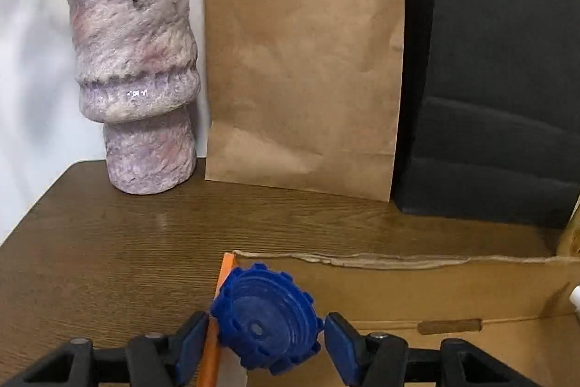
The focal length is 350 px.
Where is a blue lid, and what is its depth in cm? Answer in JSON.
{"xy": [269, 322], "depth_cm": 14.1}
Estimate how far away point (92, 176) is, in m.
0.404
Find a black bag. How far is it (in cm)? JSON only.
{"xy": [514, 29], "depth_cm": 21.4}
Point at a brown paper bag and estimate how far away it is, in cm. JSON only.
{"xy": [305, 22], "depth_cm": 28.5}
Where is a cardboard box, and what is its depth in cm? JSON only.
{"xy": [511, 307], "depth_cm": 22.1}
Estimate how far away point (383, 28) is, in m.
0.272
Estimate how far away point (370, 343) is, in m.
0.106
